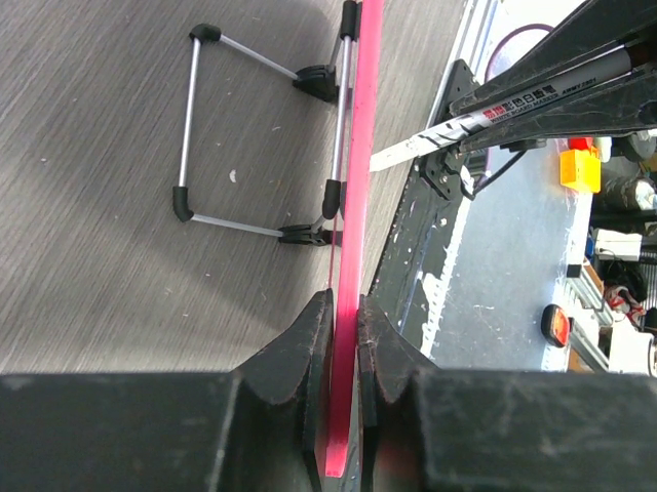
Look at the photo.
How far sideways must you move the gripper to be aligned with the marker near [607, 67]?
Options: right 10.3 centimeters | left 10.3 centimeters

right 10.3 centimeters

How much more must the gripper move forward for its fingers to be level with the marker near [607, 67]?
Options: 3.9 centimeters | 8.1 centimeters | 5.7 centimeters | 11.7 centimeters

8.1 centimeters

